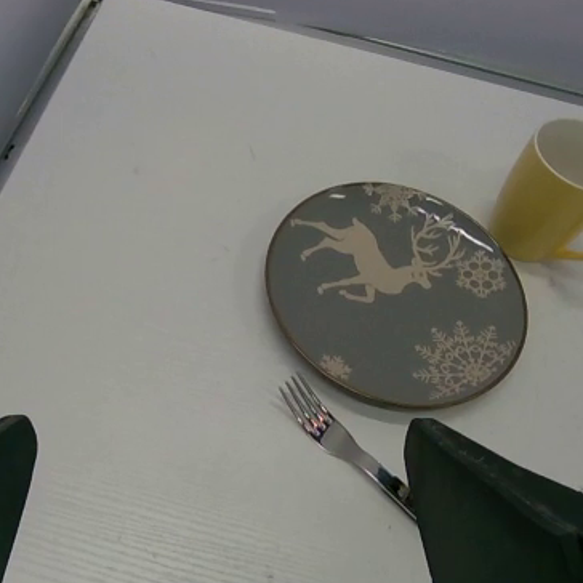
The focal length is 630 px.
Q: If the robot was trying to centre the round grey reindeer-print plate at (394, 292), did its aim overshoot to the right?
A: No
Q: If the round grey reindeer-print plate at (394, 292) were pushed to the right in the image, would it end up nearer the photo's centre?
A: No
